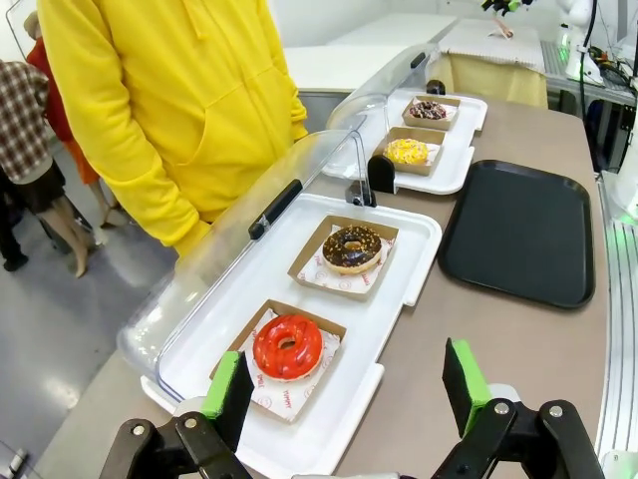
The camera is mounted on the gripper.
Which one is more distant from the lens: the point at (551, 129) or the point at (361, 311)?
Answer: point at (551, 129)
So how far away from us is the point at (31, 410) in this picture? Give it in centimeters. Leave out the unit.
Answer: 147.0
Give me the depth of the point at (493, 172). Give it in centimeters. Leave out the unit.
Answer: 68.9
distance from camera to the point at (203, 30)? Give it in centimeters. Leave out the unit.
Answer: 49.7
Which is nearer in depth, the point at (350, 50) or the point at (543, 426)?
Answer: point at (543, 426)
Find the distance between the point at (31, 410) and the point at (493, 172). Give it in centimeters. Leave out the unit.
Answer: 247.2
